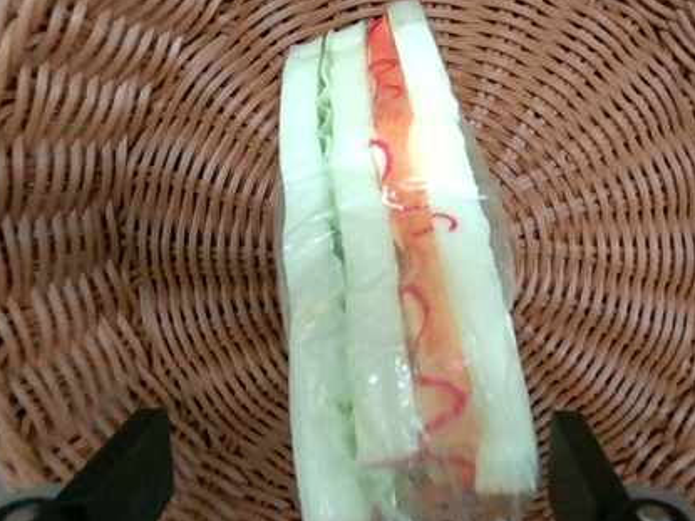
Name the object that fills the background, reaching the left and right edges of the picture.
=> A brown woven wicker basket
Tell me how far into the scene the spot at x=240, y=237 sits, measured from the camera.
=> Looks like 23.9 cm.
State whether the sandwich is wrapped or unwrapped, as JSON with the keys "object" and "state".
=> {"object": "sandwich", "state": "wrapped"}
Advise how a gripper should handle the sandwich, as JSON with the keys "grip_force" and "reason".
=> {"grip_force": "gentle", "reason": "the soft bread and filling are easily squashed"}
i need the depth for the sandwich at pixel x=397, y=307
=> 13.9 cm.
Does the spot at x=84, y=196 fall at a range of less than 30 cm from the camera? Return a boolean.
=> true
the depth at the spot at x=404, y=396?
=> It's 13.0 cm away.
